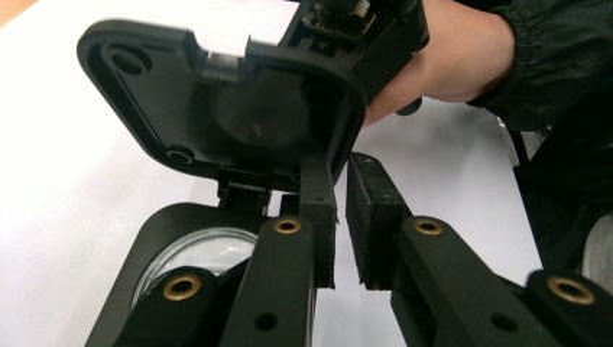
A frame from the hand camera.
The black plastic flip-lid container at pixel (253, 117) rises 15 cm from the tabletop.
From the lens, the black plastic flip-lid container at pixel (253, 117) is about 11 cm away.
